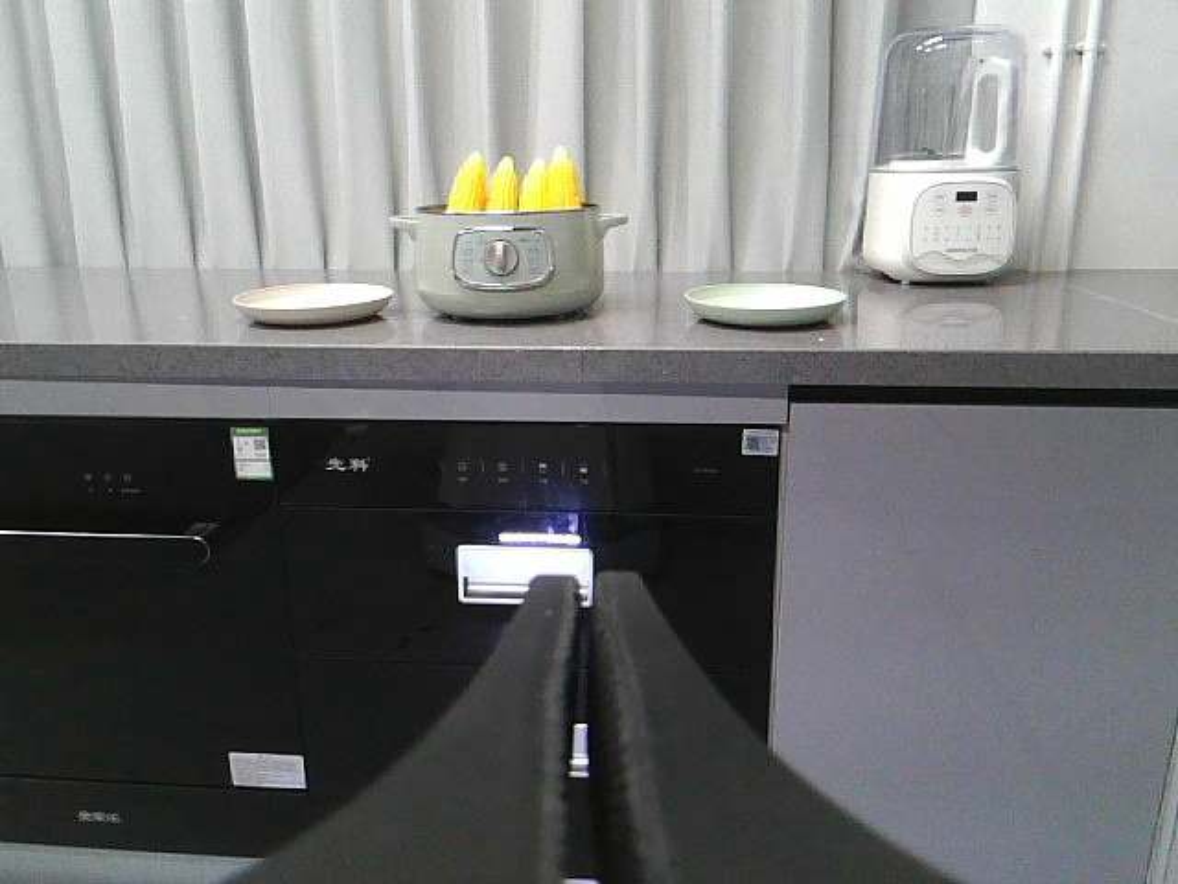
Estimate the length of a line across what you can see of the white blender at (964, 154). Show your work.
Actual span ≈ 23.1 cm
Opposite edges: (872, 152), (1016, 156)
Apparent span = √((1016 - 872)² + (156 - 152)²) = 144 px
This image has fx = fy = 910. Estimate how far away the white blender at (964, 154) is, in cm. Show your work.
Depth = focal length × actual span / apparent span = 910 × 23.1 / 144 = 146.0 cm
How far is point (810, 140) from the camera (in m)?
1.511
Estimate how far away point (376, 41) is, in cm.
156.4
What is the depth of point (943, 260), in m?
1.354
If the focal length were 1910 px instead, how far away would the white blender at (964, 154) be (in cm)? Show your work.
Depth = focal length × actual span / apparent span = 1910 × 23.1 / 144 = 306.4 cm
